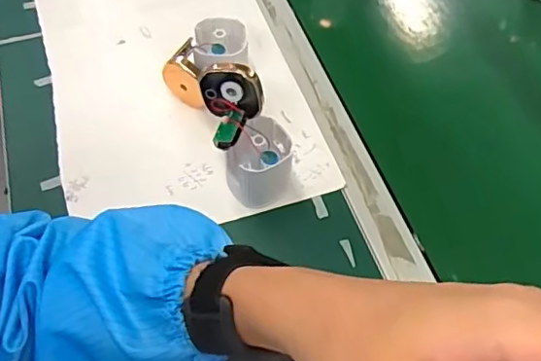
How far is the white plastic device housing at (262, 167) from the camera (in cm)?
49.5
